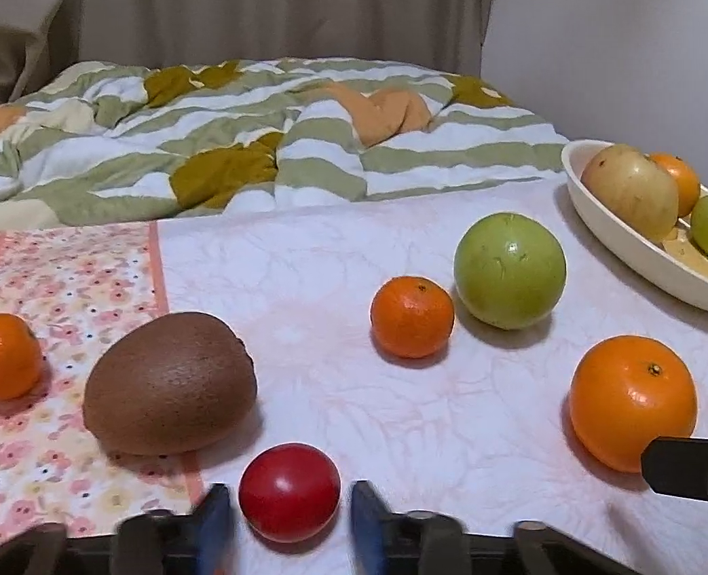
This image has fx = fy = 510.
[INFO] distance between pixel x=660, y=390 and pixel x=116, y=201 (cm): 63.1
[INFO] depth of pixel x=292, y=473 (cm): 13.9
[INFO] pixel x=644, y=527 depth value (cm): 16.5
[INFO] range to pixel x=639, y=108 (cm): 92.1
[INFO] front-most of pixel x=660, y=390, pixel x=116, y=201: pixel x=660, y=390
[INFO] depth at pixel x=483, y=143 (cm): 87.8
[INFO] camera-to-pixel x=370, y=408 distance (cm): 19.7
